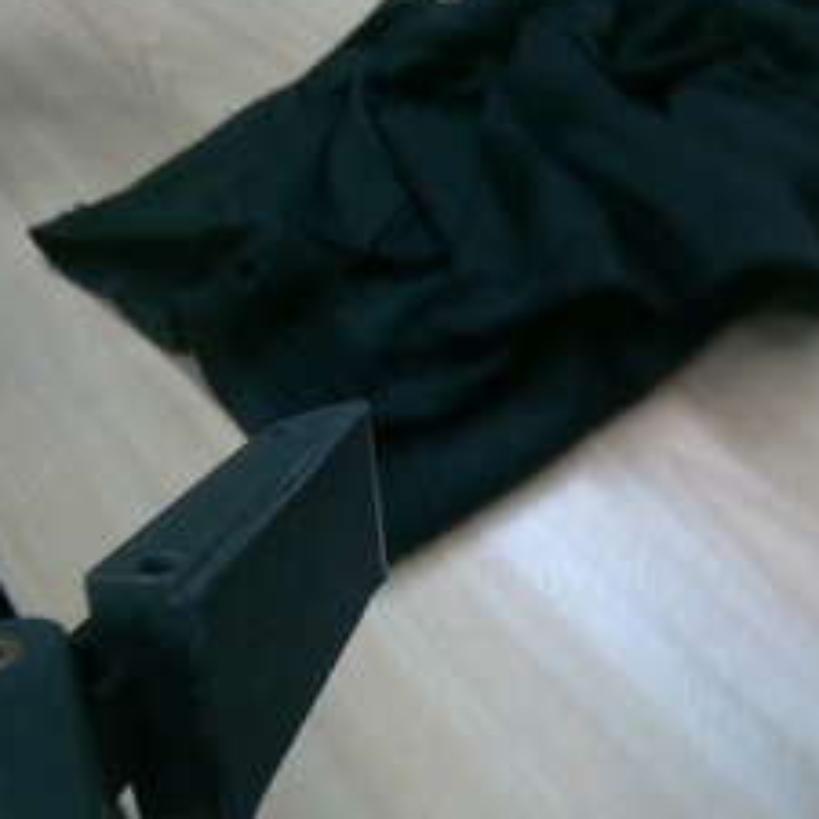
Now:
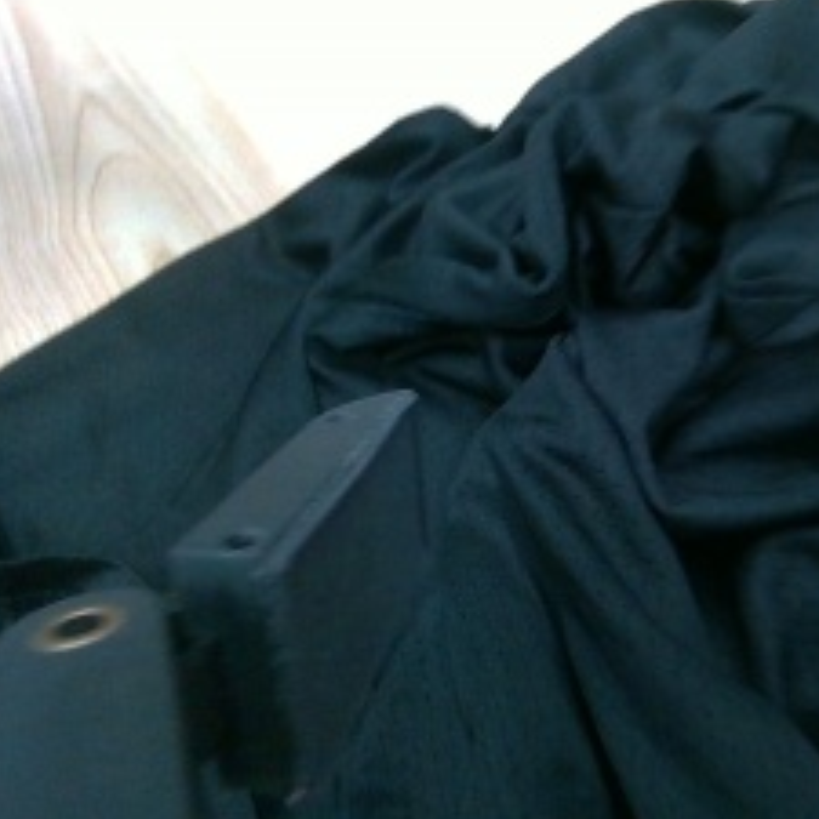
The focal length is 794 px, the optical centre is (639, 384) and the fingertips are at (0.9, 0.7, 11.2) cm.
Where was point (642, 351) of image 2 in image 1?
[581, 12]
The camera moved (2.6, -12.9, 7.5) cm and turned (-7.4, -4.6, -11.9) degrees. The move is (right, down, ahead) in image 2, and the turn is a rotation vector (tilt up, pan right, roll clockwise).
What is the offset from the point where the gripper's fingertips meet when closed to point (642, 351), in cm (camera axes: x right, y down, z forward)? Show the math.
Same point in image 1: (581, 12)
Lens distortion: small
With the camera's turn undone = (581, 12) rotated by (7.4, 4.6, 11.9) degrees = (737, -119)
Disparity in y = -119 - 351 = -470 px
Pixels from centre = -119 - 384 = -503 px
Depth = (focal length × move down - pixels from centre × move ahead) / disparity = (794 × (-12.9) - (-503) × 7.5) / (-470) = (-10242.6 - (-3772.5)) / (-470) = -6470.1 / (-470) = 13.8 cm
Right of the camera = (x - centre x) × depth / focal length = (642 - 639) × 13.8 / 794 = 0.1 cm
Down from the camera = (y - centre y) × depth / focal length = (351 - 384) × 13.8 / 794 = -0.6 cm
From the fingertips = (right, down, depth) - fingertips = (0.1, -0.6, 13.8) - (0.9, 0.7, 11.2) = (-0.8, -1.3, 2.6) cm
Between the fingers? no
